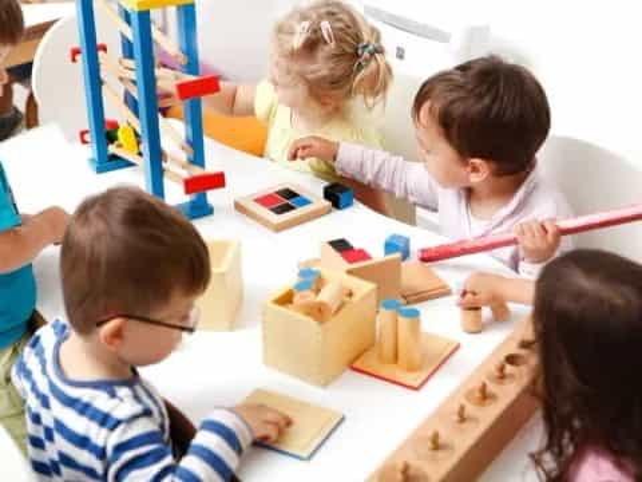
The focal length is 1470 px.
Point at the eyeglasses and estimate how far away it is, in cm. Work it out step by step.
Position in the image: (159, 323)
Opposite edges: (96, 322), (197, 322)
Apparent size = 197 − 96 = 101 px
Physical size ≈ 12.3 cm
Depth = focal length × physical size / apparent size = 1470 × 12.3 / 101 = 179.0 cm
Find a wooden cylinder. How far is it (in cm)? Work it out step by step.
Position in the image: (409, 339)
Opposite edges: (408, 308), (409, 370)
Apparent size = √((409 − 408)² + (370 − 308)²) = 62 px
Physical size ≈ 7.9 cm
Depth = focal length × physical size / apparent size = 1470 × 7.9 / 62 = 187.3 cm
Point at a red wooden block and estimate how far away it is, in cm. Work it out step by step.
Position in the image: (197, 87)
Opposite edges: (177, 93), (218, 83)
Apparent size = √((218 − 177)² + (93 − 83)²) = 42 px
Physical size ≈ 6.4 cm
Depth = focal length × physical size / apparent size = 1470 × 6.4 / 42 = 224.0 cm
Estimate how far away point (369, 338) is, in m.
1.95
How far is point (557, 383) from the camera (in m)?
1.66
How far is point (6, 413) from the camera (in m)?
2.04
